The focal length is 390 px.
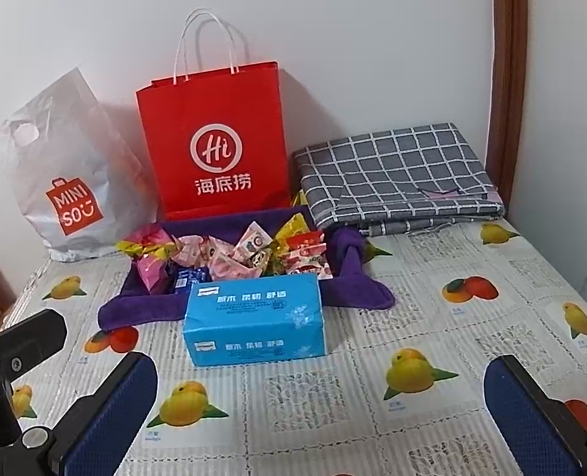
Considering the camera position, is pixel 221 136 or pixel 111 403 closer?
pixel 111 403

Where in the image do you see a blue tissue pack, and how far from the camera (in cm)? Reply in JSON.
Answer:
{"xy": [254, 327], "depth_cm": 40.0}

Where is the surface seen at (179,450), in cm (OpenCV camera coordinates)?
(-11.5, 20.6, 32.6)

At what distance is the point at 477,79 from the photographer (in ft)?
2.30

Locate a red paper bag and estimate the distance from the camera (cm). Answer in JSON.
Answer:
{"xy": [214, 145], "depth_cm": 60.7}

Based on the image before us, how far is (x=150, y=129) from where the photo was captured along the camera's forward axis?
580 mm

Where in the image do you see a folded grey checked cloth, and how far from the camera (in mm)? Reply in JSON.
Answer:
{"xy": [396, 176], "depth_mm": 683}

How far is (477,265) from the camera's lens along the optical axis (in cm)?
52.9

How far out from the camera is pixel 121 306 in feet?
1.58

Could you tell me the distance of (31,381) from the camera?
0.40 metres

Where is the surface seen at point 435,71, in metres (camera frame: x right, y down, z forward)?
(0.280, -0.337, 0.687)

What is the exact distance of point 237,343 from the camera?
0.41m

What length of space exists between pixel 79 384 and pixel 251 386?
0.22 meters

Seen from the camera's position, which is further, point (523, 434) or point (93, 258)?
point (93, 258)

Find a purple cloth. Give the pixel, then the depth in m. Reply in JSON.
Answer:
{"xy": [138, 311], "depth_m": 0.487}

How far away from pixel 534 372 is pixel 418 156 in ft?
1.56

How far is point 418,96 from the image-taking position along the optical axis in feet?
2.35

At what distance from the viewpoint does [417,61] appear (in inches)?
26.55

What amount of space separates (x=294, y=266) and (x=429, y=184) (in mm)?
312

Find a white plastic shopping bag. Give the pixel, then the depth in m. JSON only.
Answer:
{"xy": [76, 176], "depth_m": 0.562}

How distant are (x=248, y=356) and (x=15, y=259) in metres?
0.76

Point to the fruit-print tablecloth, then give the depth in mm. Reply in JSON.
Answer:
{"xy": [314, 446], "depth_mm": 323}

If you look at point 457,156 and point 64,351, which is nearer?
point 64,351
